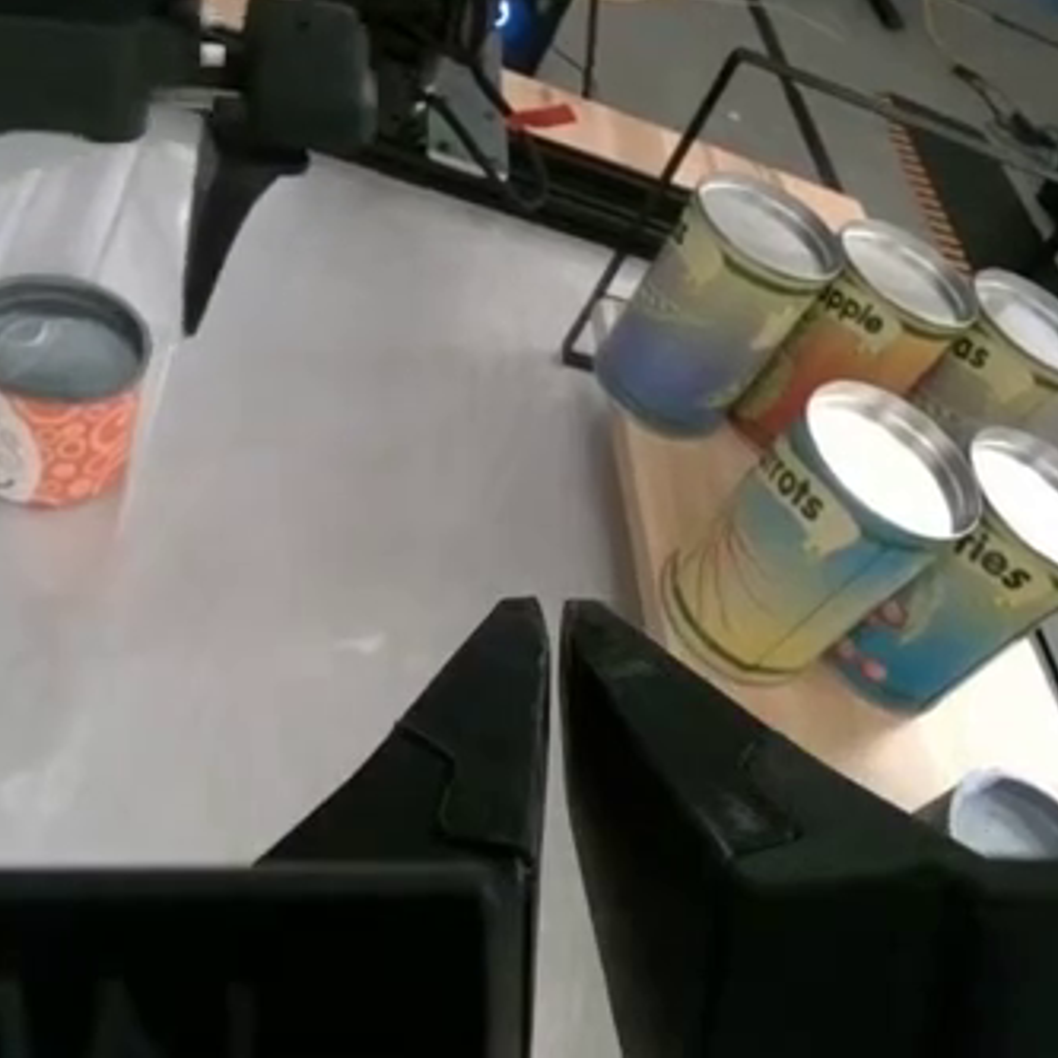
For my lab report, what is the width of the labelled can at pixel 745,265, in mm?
Side to side, the width of the labelled can at pixel 745,265 is about 61 mm.
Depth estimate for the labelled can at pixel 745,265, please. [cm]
In camera coordinates, the labelled can at pixel 745,265 has a depth of 40.7 cm.
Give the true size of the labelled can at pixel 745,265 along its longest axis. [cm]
A ruler laid along the labelled can at pixel 745,265 would read about 11.3 cm.
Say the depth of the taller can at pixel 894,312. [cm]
The taller can at pixel 894,312 is at a depth of 42.3 cm.
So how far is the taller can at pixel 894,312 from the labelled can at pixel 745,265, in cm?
The Euclidean distance from the taller can at pixel 894,312 to the labelled can at pixel 745,265 measures 6.9 cm.
